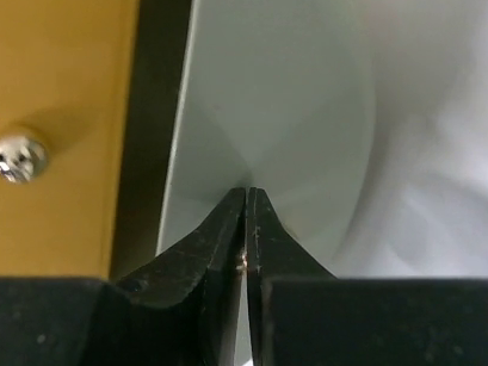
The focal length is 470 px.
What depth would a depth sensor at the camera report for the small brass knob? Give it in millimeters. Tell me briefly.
Approximately 174 mm.
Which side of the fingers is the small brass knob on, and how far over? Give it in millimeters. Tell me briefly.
That's 87 mm left.
